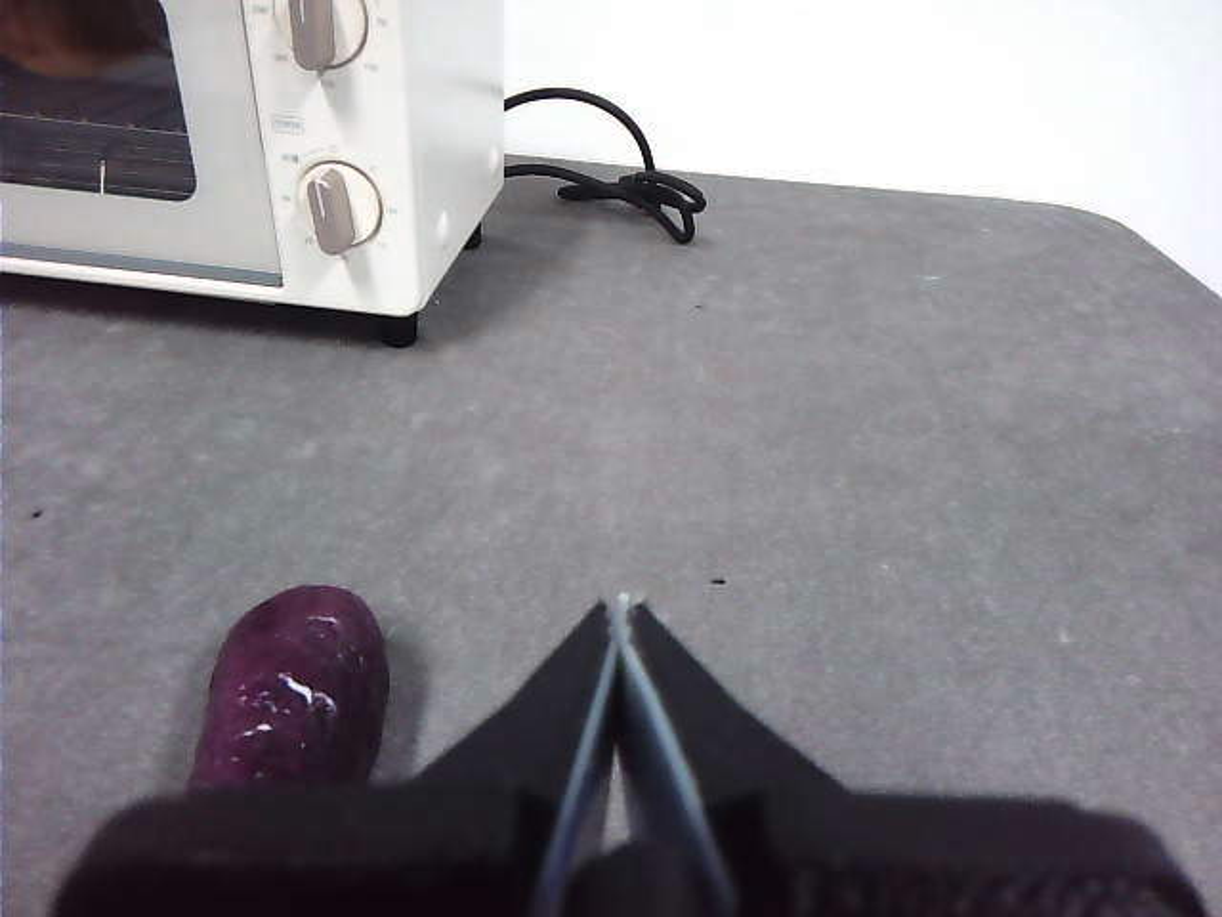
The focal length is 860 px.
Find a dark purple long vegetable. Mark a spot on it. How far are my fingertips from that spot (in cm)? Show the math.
Where the fingertips would meet: pixel (625, 621), depth ~ 13.4 cm
Dark purple long vegetable: pixel (298, 688), depth ~ 20.8 cm
Ahead = object depth - fingertip depth = 20.8 - 13.4 = 7.4 cm
Right of the fingertips ~ -7.9 cm
Down from the fingertips ~ 3.0 cm
Distance = sqrt(ahead**2 + right**2 + down**2) = sqrt(7.4**2 + (-7.9)**2 + 3.0**2) = 11.2 cm
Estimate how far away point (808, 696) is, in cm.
27.6
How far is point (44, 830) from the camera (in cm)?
21.6
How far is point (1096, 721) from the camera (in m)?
0.279
